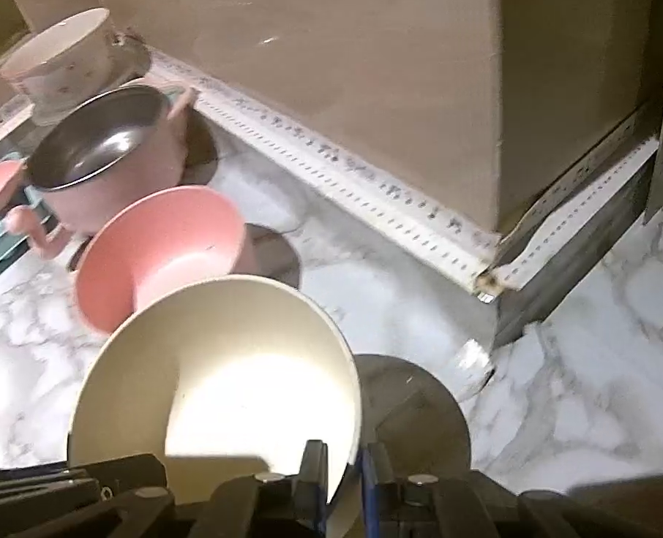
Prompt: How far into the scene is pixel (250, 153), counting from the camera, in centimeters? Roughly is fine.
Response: Somewhere near 38 cm.

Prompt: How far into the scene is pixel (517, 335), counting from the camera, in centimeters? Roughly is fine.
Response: Somewhere near 29 cm.

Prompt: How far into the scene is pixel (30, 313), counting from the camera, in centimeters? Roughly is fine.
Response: Somewhere near 38 cm.

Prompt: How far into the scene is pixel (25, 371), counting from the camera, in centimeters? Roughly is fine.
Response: Somewhere near 34 cm.

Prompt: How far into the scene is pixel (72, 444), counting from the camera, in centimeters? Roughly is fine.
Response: Somewhere near 17 cm.

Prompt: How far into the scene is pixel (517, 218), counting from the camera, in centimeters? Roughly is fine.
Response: Somewhere near 24 cm.

